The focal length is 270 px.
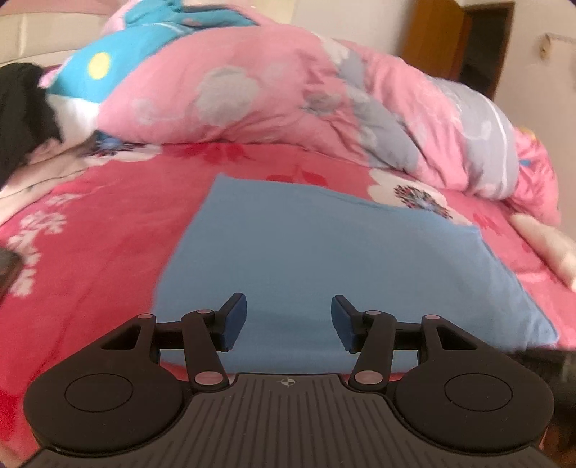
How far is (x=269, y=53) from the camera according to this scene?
1.185 ft

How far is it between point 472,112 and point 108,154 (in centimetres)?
73.8

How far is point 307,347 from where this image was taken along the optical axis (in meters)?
0.17

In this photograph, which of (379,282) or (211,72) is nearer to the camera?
(379,282)

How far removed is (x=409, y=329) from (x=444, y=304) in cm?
18.8

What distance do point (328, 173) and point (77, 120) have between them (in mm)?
468

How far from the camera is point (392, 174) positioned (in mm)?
550

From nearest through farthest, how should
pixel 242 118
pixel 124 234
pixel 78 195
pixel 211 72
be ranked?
pixel 124 234 → pixel 78 195 → pixel 211 72 → pixel 242 118

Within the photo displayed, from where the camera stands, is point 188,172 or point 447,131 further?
point 447,131

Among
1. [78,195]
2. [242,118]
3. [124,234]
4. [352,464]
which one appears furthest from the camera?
[242,118]

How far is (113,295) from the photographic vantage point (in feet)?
0.55

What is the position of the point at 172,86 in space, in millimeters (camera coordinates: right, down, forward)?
(-177, -230, 339)

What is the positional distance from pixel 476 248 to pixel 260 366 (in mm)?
379

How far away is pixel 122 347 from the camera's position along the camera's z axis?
0.07 meters

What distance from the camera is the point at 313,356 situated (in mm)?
169

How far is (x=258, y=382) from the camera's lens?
0.06 m

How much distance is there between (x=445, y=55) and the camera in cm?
178.7

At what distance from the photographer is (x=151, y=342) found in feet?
0.24

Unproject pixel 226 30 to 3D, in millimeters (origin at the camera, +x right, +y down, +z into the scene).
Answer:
(-110, -369, 368)

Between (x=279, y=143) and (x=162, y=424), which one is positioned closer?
(x=162, y=424)

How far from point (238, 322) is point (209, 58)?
1.333 feet

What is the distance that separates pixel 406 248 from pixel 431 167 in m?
0.34

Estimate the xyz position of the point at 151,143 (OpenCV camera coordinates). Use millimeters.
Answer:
(-234, -159, 398)
